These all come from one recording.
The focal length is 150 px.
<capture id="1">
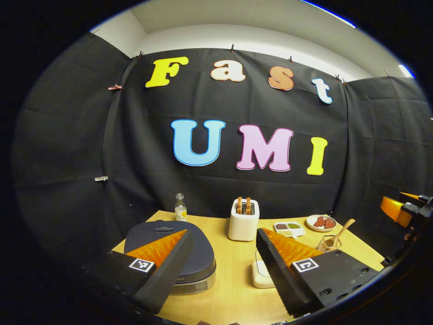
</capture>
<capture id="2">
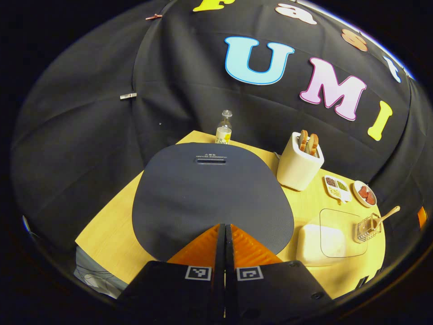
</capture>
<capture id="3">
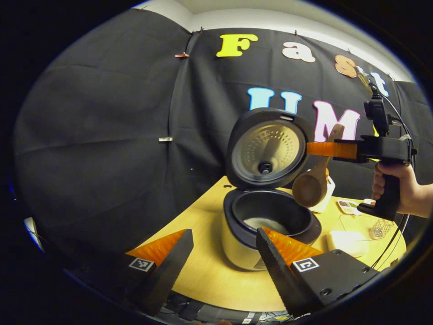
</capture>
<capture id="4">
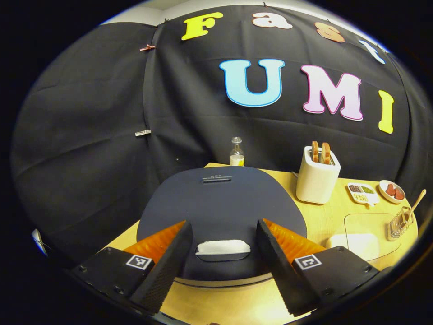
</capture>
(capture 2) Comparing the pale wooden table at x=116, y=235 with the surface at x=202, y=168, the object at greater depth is the pale wooden table at x=116, y=235.
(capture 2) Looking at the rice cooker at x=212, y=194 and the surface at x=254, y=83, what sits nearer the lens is the rice cooker at x=212, y=194.
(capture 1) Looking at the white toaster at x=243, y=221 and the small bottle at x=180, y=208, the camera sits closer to the white toaster.
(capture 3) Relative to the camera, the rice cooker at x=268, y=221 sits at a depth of 0.41 m.
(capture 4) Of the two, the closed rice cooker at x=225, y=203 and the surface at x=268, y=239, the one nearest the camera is the surface at x=268, y=239.
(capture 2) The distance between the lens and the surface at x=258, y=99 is 0.60 m.
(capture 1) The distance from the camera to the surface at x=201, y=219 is 0.79 m.
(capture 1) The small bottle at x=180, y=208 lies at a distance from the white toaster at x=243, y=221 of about 0.34 m.
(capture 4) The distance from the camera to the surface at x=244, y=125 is 0.69 m.
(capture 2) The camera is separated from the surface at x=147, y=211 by 0.16 m.
